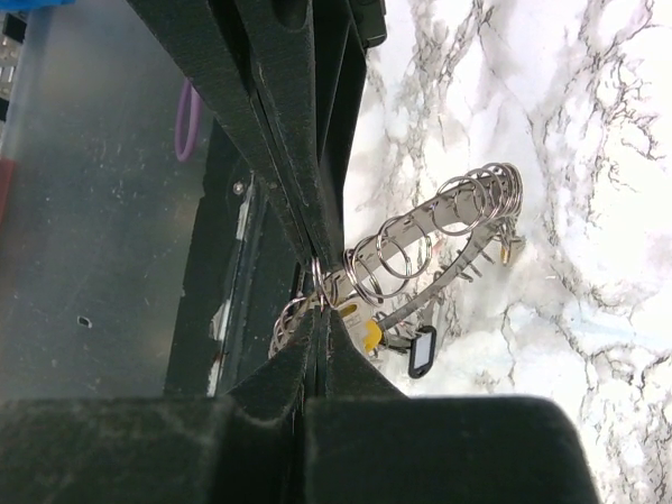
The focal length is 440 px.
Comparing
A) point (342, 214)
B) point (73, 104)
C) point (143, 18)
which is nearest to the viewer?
point (143, 18)

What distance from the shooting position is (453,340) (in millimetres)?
325

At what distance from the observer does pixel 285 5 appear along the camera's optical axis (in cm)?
10.2

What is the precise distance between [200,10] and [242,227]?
0.326m

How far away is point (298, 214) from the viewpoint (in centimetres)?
13.5

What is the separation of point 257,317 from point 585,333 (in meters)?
0.263

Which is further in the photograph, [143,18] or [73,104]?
[73,104]

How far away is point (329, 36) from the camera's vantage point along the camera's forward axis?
13.6 cm

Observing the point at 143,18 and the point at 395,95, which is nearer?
the point at 143,18

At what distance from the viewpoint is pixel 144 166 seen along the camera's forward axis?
491 mm

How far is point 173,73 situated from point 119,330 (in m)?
0.288

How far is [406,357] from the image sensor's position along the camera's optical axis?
1.106 ft

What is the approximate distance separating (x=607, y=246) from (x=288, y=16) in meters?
0.275

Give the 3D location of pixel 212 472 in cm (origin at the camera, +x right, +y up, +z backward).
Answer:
(-1.0, -1.8, -3.6)

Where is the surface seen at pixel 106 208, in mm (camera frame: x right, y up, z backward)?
(-264, 50, -507)

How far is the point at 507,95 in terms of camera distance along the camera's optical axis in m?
0.336

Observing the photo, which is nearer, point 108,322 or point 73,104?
point 108,322

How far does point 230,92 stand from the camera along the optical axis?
0.114 meters

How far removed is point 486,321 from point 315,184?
0.233 metres

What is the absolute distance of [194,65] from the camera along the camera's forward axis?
110 millimetres

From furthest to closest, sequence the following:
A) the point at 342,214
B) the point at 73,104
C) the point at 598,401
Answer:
1. the point at 73,104
2. the point at 598,401
3. the point at 342,214

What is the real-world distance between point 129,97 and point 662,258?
1.790 ft

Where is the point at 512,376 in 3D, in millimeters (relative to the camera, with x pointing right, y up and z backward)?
(124, -87, -304)
